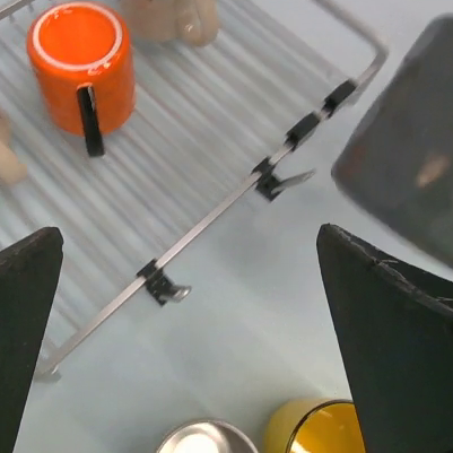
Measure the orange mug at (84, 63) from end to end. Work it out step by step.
True span ≈ 11.0 cm
Edges: (64, 4), (109, 131)
Span in pixels = √((109 − 64)² + (131 − 4)²) = 135 px
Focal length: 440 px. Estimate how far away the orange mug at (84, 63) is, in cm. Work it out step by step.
Depth = focal length × true span ÷ span in pixels = 440 × 11.0 ÷ 135 = 35.9 cm
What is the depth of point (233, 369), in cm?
37.9
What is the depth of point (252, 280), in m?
0.410
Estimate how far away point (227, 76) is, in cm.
49.5
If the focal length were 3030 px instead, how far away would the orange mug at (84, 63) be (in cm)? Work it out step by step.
Depth = focal length × true span ÷ span in pixels = 3030 × 11.0 ÷ 135 = 246.9 cm
